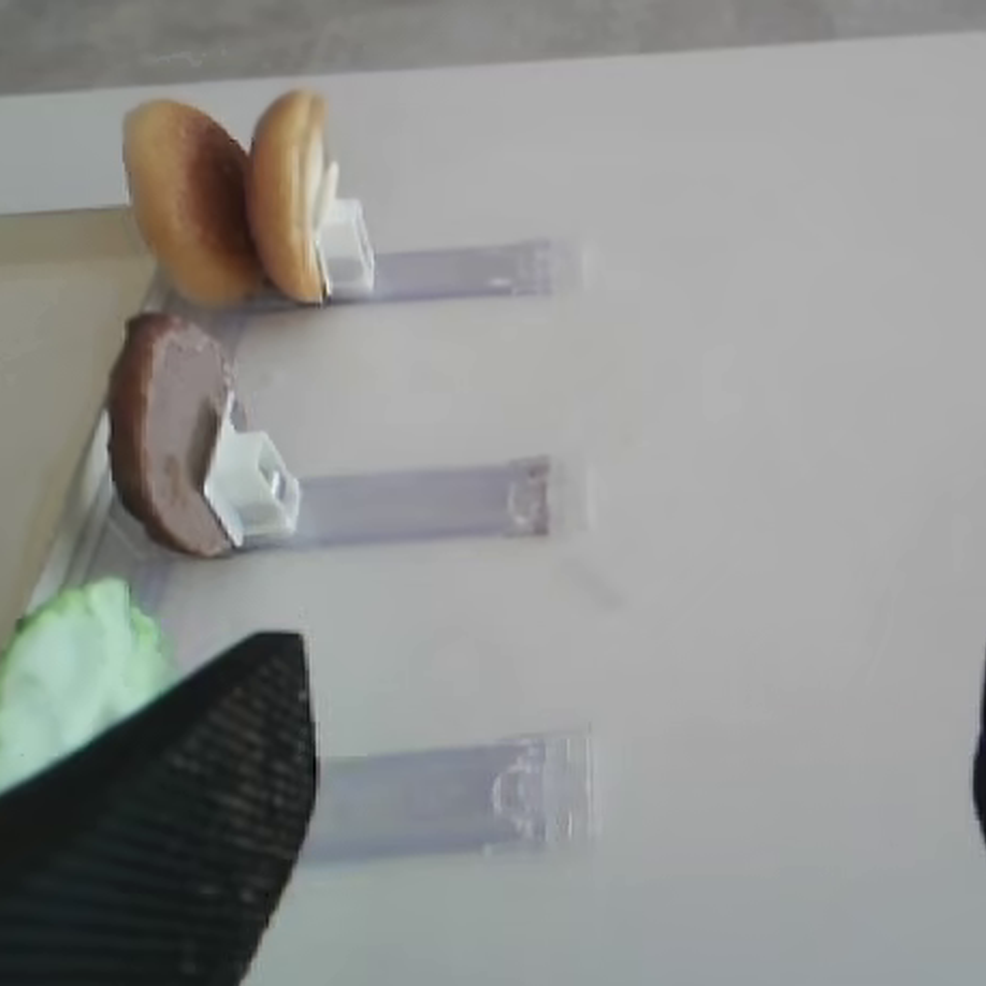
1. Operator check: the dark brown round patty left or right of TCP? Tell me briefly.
Left, no doubt.
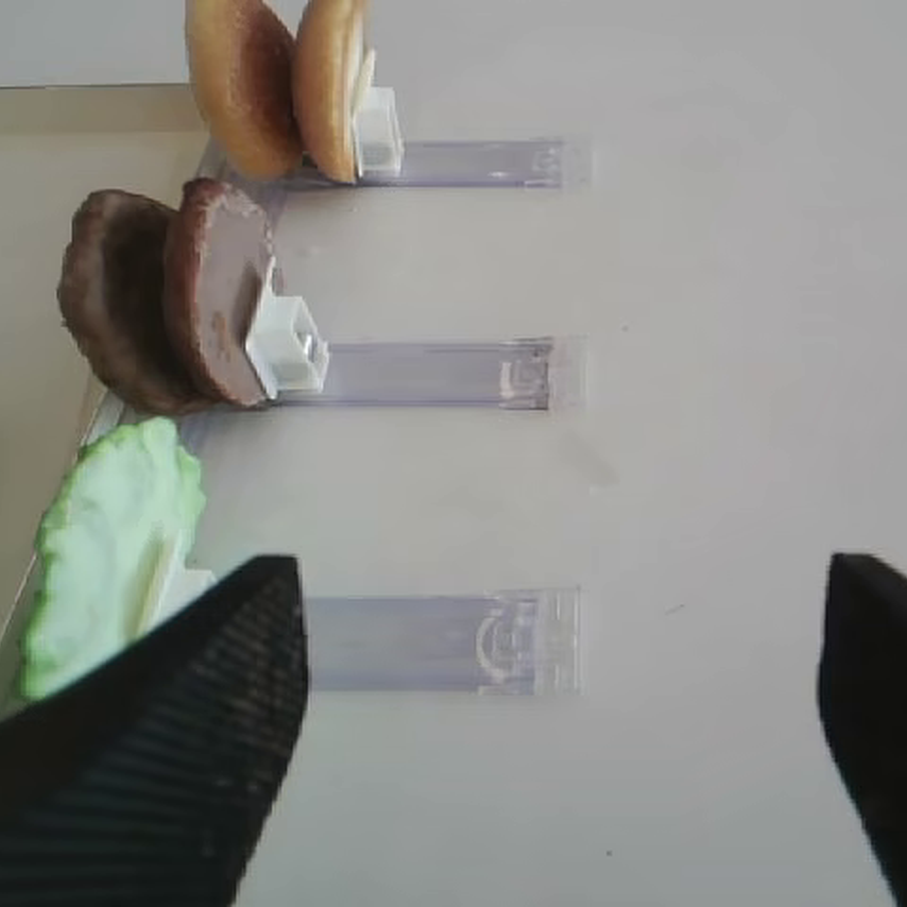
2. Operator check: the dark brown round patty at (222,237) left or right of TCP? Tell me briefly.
Left, no doubt.
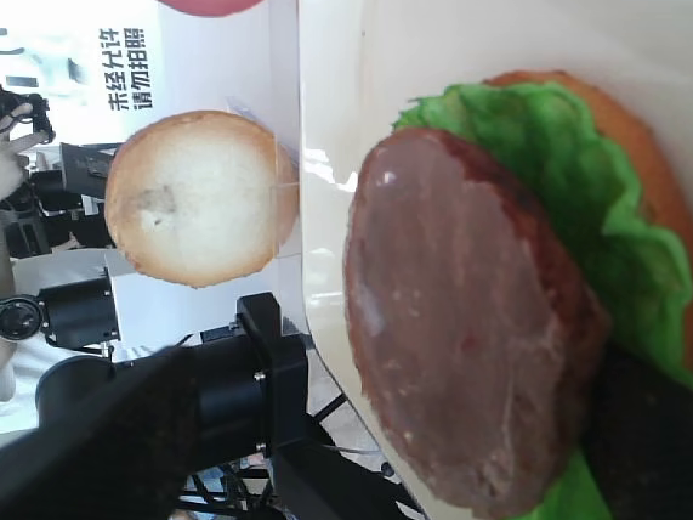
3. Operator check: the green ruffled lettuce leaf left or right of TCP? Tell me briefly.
Right, no doubt.
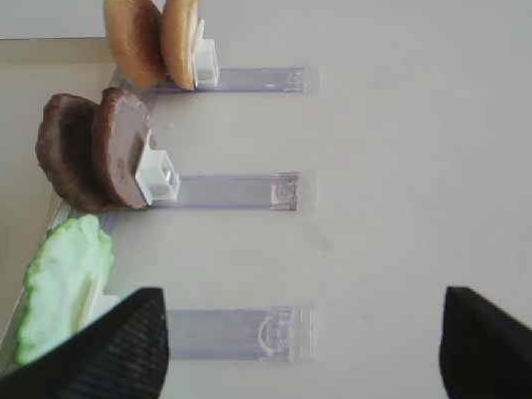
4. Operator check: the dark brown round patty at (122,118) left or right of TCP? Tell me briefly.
Left, no doubt.
